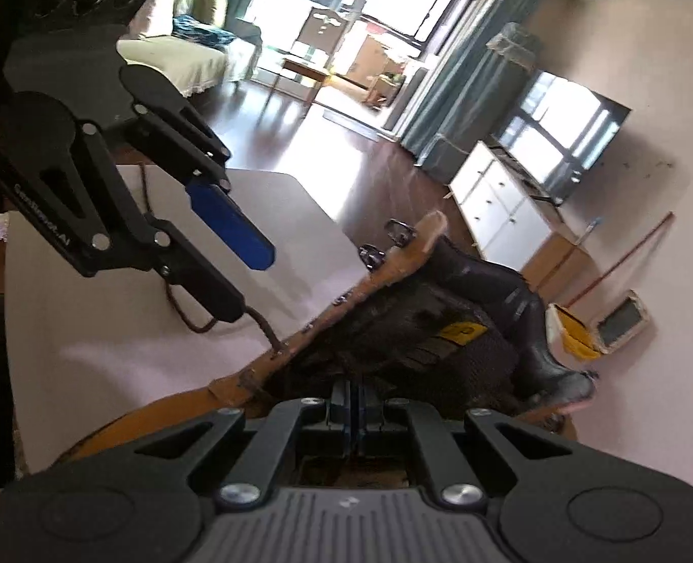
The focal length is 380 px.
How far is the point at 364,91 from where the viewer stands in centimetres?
495.0

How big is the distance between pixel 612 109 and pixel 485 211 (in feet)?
3.724

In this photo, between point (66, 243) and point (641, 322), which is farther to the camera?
point (641, 322)

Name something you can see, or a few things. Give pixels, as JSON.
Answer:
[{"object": "lace", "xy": [263, 326]}]

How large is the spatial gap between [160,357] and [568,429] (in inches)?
73.73

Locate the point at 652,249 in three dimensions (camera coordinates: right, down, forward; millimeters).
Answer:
(1484, -177, 1385)

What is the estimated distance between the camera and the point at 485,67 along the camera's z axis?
2910 mm

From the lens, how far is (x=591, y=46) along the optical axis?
7.009 feet

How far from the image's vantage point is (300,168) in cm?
236.5

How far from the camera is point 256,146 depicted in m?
2.330

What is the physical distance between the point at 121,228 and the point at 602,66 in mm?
3167

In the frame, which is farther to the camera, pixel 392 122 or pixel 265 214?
pixel 392 122

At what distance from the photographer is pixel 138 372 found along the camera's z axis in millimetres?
236

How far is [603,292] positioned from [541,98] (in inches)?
69.55

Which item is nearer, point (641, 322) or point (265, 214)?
point (265, 214)

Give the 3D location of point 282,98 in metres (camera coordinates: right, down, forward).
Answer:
(-0.642, -1.847, 3.443)

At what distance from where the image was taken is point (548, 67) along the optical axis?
8.758 feet

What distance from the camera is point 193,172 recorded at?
0.589 feet
